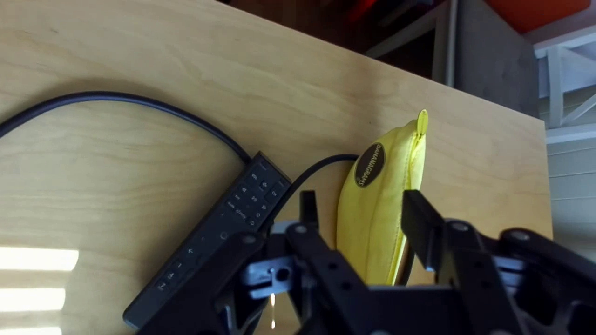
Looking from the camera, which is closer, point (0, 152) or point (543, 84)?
point (0, 152)

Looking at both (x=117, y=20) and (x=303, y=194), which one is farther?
(x=117, y=20)

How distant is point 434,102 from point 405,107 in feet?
0.190

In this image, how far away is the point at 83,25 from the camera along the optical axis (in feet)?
0.936

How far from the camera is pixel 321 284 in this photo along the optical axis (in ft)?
0.292

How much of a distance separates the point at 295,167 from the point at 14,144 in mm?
233

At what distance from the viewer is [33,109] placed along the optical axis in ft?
0.827

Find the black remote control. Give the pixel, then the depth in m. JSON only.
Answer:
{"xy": [223, 228], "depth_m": 0.292}

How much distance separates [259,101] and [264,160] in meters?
0.069

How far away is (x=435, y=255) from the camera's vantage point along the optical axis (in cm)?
13.2

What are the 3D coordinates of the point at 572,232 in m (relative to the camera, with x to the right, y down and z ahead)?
(0.875, 0.203, 1.101)

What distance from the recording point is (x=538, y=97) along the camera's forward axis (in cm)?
119.4

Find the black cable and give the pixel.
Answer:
(111,97)

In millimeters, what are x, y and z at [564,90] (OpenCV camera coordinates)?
(896, -267, 1162)

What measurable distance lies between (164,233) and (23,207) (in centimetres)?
9.9

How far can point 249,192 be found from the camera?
308 millimetres

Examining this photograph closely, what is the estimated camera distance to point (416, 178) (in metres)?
0.360

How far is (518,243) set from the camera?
0.114 m

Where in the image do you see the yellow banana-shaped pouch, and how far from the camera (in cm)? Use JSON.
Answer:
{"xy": [372, 209], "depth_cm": 35.2}

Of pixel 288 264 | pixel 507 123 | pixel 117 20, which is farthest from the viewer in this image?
pixel 507 123
